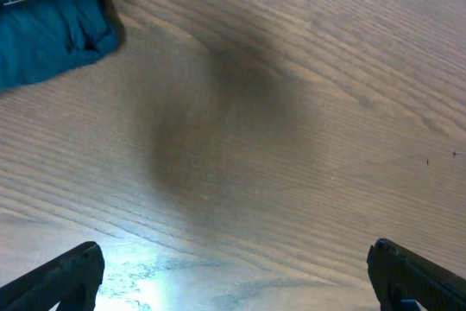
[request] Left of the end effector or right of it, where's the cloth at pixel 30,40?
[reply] Left, as far as I can tell.
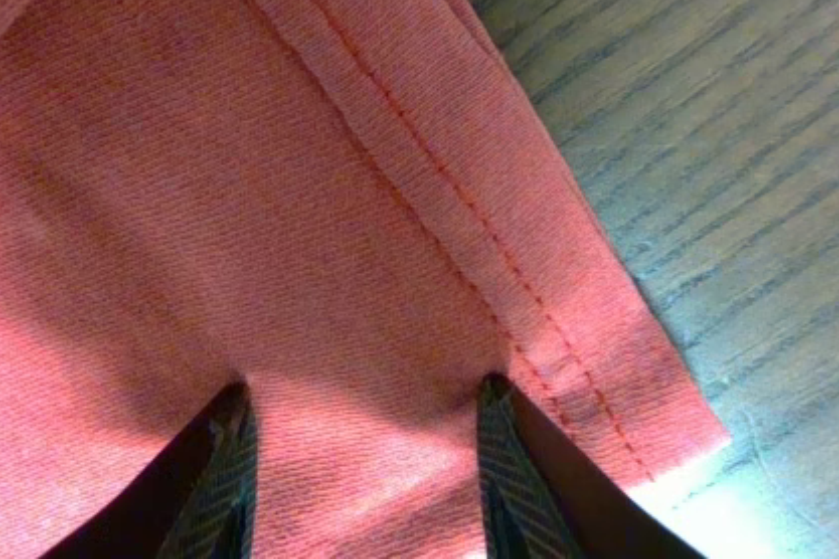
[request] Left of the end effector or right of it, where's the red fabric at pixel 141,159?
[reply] Left, as far as I can tell.
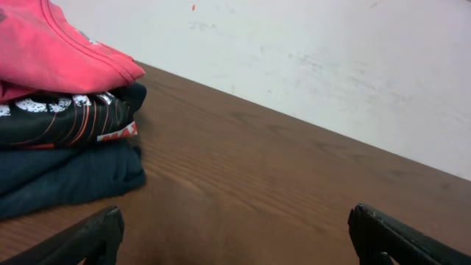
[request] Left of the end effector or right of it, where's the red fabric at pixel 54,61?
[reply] Left, as far as I can tell.
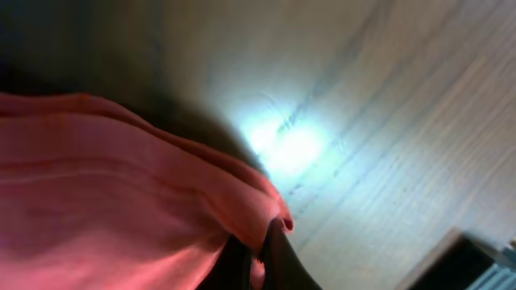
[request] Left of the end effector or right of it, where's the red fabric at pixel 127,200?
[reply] Left, as far as I can tell.
